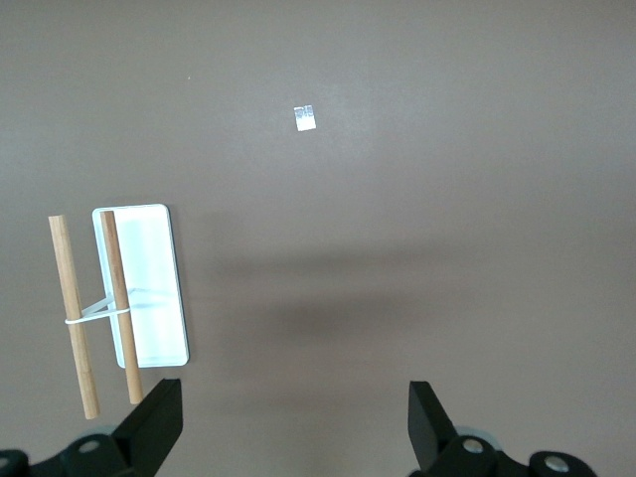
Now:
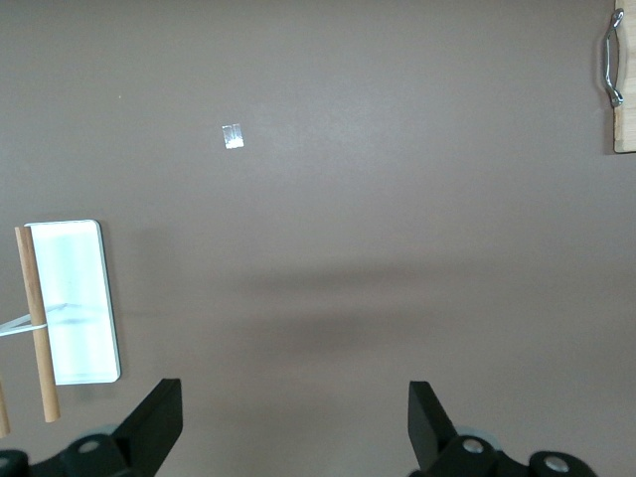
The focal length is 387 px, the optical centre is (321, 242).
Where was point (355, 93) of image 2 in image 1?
[430, 74]
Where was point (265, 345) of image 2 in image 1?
[334, 328]
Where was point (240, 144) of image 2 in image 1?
[312, 126]
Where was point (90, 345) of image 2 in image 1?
[160, 329]
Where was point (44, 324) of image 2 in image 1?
[127, 308]
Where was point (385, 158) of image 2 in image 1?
[458, 140]
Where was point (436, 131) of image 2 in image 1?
[511, 112]
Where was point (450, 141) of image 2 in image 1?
[525, 122]
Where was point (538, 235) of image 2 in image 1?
[610, 216]
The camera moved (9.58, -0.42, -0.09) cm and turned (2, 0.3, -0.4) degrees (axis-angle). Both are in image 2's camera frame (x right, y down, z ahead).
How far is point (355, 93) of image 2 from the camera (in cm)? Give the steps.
In image 1: (430, 74)
Lens distortion: small
Corrected for the turn = (430, 74) rotated by (-2, -0.3, 0.4) degrees = (427, 91)
Parallax in x = 427 - 355 = 72 px
Pixels from centre = 427 - 321 = 106 px
Depth = (focal length × move right - pixels from centre × move ahead) / parallax = (387 × 9.58 - 106 × (-0.09)) / 72 = (3707.46 - (-9.54)) / 72 = 3717 / 72 = 51.6 cm
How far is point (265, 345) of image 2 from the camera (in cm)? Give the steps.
In image 1: (334, 328)
Lens distortion: small
Corrected for the turn = (334, 328) rotated by (-2, -0.3, 0.4) degrees = (331, 342)
Parallax in x = 331 - 265 = 66 px
Pixels from centre = 331 - 321 = 10 px
Depth = (focal length × move right - pixels from centre × move ahead) / parallax = (387 × 9.58 - 10 × (-0.09)) / 66 = (3707.46 - (-0.9)) / 66 = 3708.36 / 66 = 56.2 cm
